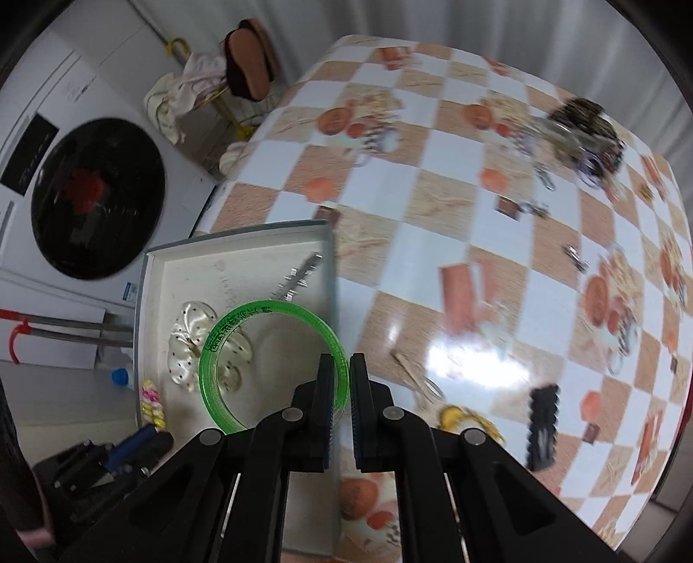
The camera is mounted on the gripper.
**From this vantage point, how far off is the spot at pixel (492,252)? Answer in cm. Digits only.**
20.4

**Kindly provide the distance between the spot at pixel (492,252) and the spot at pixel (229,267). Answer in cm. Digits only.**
24.3

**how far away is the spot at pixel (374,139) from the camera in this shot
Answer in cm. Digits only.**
24.9

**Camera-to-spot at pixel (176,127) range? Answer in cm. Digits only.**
56.1

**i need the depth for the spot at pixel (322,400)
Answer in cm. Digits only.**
8.4

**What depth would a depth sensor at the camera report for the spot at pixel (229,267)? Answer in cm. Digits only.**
24.1

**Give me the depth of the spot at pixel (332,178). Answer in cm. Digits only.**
24.6

